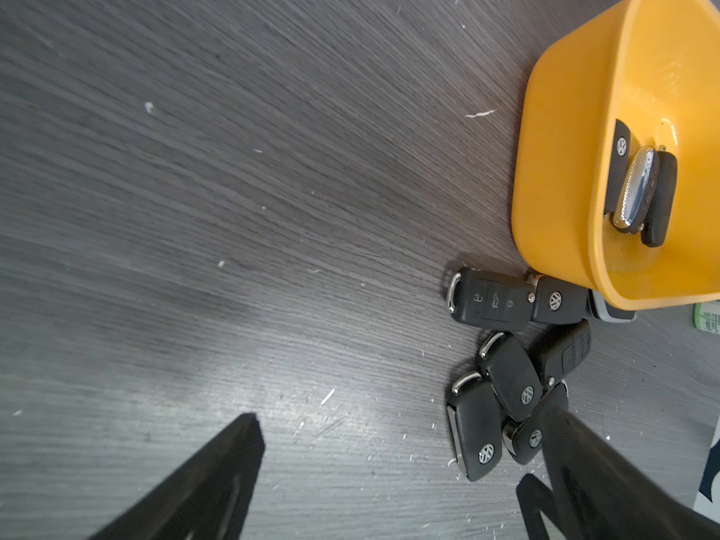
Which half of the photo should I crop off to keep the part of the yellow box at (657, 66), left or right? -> left
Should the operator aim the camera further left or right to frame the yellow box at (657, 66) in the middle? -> right
